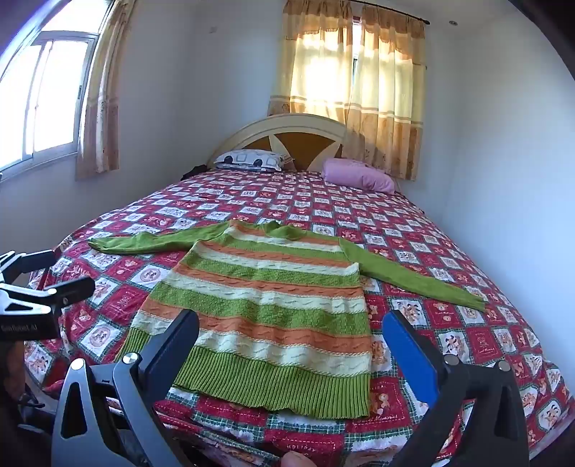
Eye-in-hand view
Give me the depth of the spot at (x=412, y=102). about 148 cm
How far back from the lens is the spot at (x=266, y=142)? about 190 cm
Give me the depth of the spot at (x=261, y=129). about 186 cm
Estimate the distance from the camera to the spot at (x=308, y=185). about 137 cm
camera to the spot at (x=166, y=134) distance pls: about 182 cm
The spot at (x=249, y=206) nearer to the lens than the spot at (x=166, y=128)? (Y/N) Y
